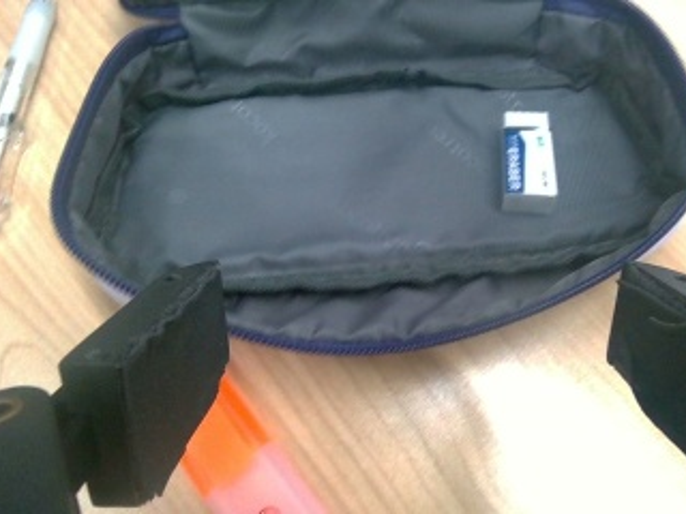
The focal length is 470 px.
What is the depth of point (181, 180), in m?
0.179
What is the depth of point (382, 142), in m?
0.189
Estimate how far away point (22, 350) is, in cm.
16.1
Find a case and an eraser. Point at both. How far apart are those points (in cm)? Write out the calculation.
Case: pixel (352, 161), depth ≈ 18.5 cm
Eraser: pixel (528, 159), depth ≈ 17.3 cm
Offset across the image ≈ 6.6 cm
Depth offset = 18.5 - 17.3 = 1.2 cm
Straight-line distance = √(offset across the image² + depth offset²) = √(6.6² + 1.2²) = 6.7 cm
